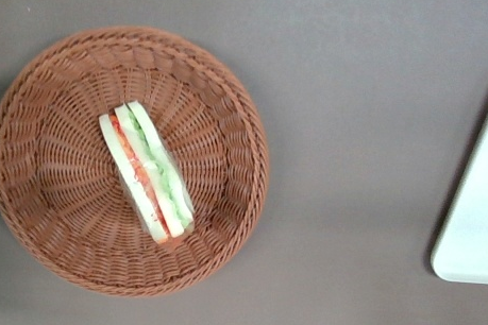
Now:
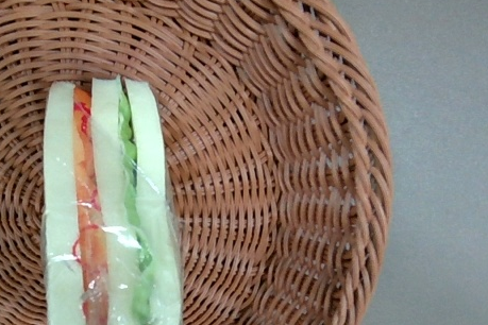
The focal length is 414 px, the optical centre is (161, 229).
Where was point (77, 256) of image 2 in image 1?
[137, 179]
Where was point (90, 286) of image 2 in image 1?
[146, 187]
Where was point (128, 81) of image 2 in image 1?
[129, 103]
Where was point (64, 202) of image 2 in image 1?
[124, 162]
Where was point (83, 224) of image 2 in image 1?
[134, 167]
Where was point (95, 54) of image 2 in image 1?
[110, 95]
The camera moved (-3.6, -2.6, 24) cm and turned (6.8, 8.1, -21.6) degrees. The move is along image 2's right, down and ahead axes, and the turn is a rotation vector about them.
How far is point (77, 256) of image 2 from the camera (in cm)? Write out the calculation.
Match in image 1: (137, 179)
Lens distortion: small
Without the rotation = (137, 179) rotated by (-6.8, -8.1, 21.6) degrees = (90, 211)
Parallax in y = 211 - 256 = -45 px
Pixels from centre = 211 - 229 = -18 px
Depth = (focal length · move down - pixels from centre · move ahead) / parallax = (414 · (-2.6) - (-18) · 24) / (-45) = (-1076.4 - (-432)) / (-45) = -644.4 / (-45) = 14.3 cm
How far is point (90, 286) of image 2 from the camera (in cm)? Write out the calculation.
Match in image 1: (146, 187)
Lens distortion: small
Without the rotation = (146, 187) rotated by (-6.8, -8.1, 21.6) degrees = (96, 221)
Parallax in y = 221 - 286 = -65 px
Pixels from centre = 221 - 229 = -8 px
Depth = (focal length · move down - pixels from centre · move ahead) / parallax = (414 · (-2.6) - (-8) · 24) / (-65) = (-1076.4 - (-192)) / (-65) = -884.4 / (-65) = 13.6 cm
